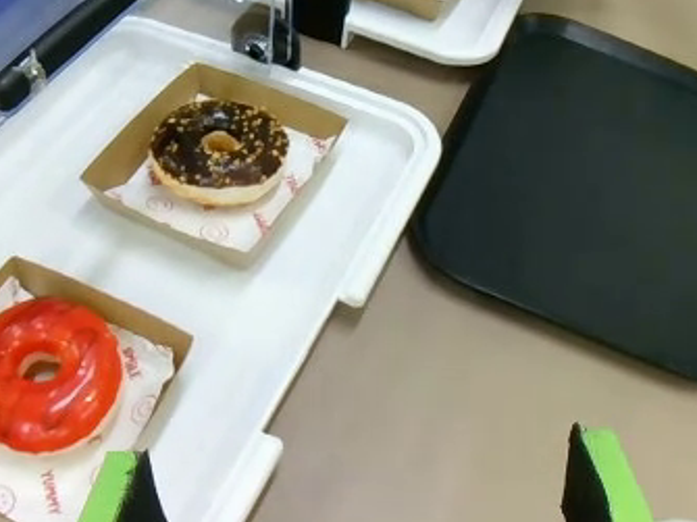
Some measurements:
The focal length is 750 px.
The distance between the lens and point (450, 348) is 18.3 inches.
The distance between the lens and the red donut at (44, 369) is 15.4 inches.
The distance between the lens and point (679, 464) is 16.8 inches.
